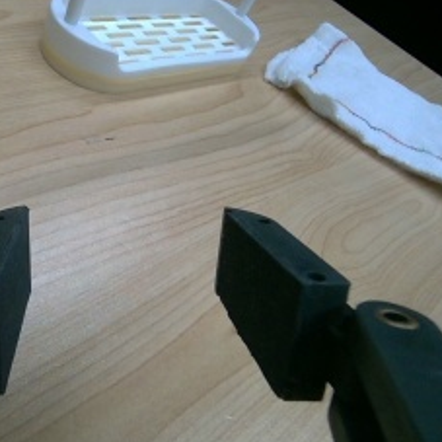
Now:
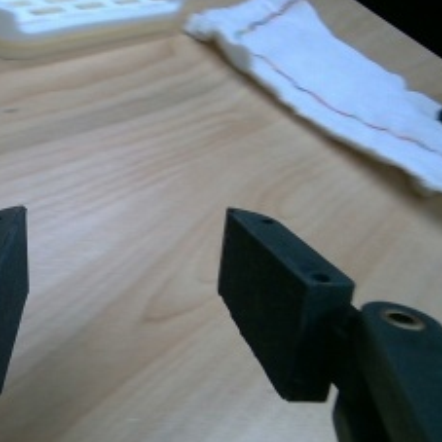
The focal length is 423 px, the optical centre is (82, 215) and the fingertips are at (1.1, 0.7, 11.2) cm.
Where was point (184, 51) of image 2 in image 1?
[251, 93]
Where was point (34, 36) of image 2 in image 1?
[126, 73]
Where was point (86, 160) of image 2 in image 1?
[174, 187]
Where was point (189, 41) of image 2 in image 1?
[256, 84]
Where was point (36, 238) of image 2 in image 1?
[134, 253]
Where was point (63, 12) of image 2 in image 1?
[149, 54]
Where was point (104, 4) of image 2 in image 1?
[184, 48]
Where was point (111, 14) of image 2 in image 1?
[191, 57]
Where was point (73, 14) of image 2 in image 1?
[158, 56]
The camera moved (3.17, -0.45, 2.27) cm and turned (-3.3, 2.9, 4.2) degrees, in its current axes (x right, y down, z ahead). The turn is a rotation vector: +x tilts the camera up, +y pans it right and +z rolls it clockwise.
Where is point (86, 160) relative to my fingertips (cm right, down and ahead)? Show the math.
In image 1: (174, 187)
Lens distortion: small
Without the rotation = (174, 187) rotated by (3.3, -2.9, -4.2) degrees = (149, 157)
Shift in x = 149 - 86 = 63 px
Pixels from centre = 149 - 82 = 67 px
Depth = (focal length · move right - pixels from centre · move ahead) / shift = (423 · 3.17 - 67 · 2.27) / 63 = (1340.91 - 152.09) / 63 = 1188.82 / 63 = 18.9 cm
Right of the camera = (x - centre x) · depth / focal length = (86 - 82) · 18.9 / 423 = 0.2 cm
Down from the camera = (y - centre y) · depth / focal length = (160 - 215) · 18.9 / 423 = -2.5 cm
Offset = (right, down, depth) - fingertips = (0.2, -2.5, 18.9) - (1.1, 0.7, 11.2) = (-0.9, -3.2, 7.7) cm
Is that point where the fingertips would close? no
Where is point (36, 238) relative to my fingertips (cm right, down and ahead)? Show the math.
In image 1: (134, 253)
Lens distortion: small
Without the rotation = (134, 253) rotated by (3.3, -2.9, -4.2) degrees = (114, 225)
Shift in x = 114 - 36 = 78 px
Pixels from centre = 114 - 82 = 32 px
Depth = (focal length · move right - pixels from centre · move ahead) / shift = (423 · 3.17 - 32 · 2.27) / 78 = (1340.91 - 72.64) / 78 = 1268.27 / 78 = 16.3 cm
Right of the camera = (x - centre x) · depth / focal length = (36 - 82) · 16.3 / 423 = -1.8 cm
Down from the camera = (y - centre y) · depth / focal length = (238 - 215) · 16.3 / 423 = 0.9 cm
Offset = (right, down, depth) - fingertips = (-1.8, 0.9, 16.3) - (1.1, 0.7, 11.2) = (-2.9, 0.2, 5.1) cm
Is that point where the fingertips would close? no
